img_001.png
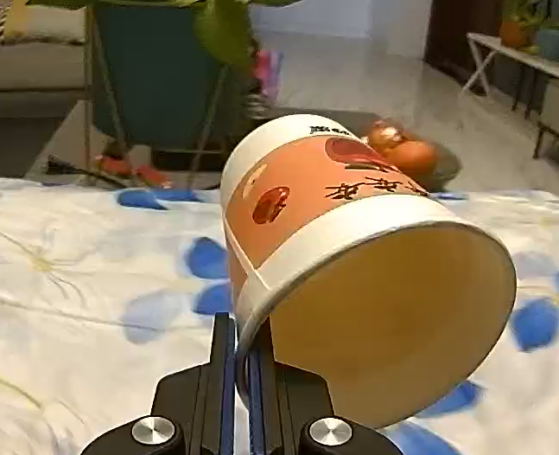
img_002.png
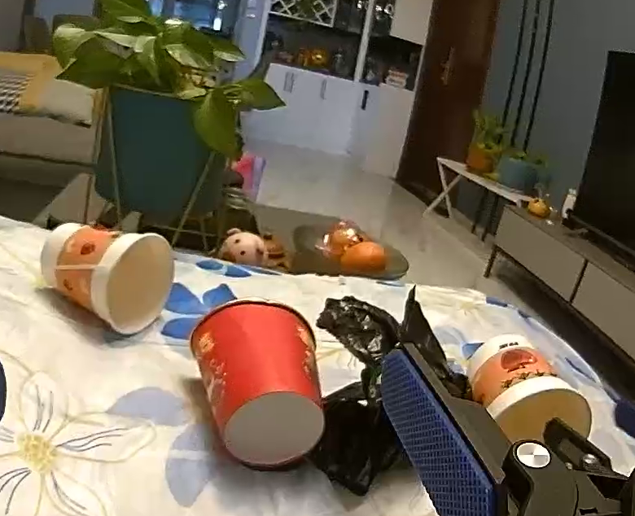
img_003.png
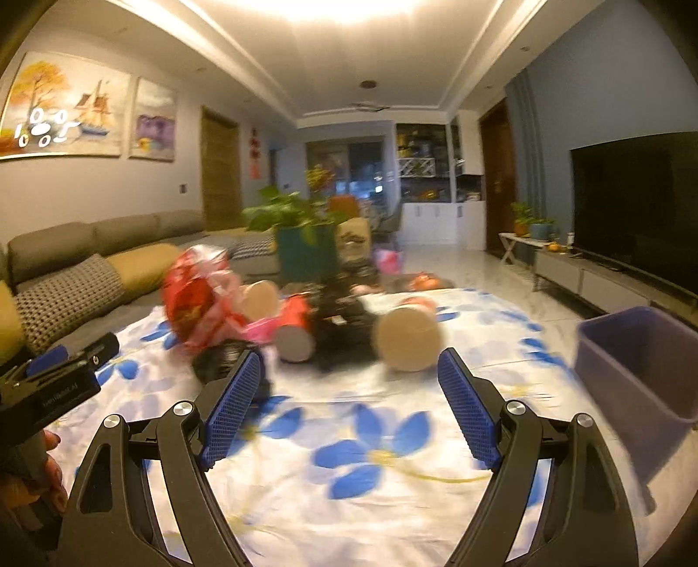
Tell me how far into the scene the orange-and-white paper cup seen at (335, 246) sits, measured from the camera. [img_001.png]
98 millimeters
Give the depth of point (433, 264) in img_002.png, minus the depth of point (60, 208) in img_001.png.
2095 millimeters
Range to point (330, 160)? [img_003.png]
4697 millimeters
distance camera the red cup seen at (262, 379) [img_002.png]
229 millimeters
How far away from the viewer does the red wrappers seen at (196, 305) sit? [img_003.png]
246 millimeters
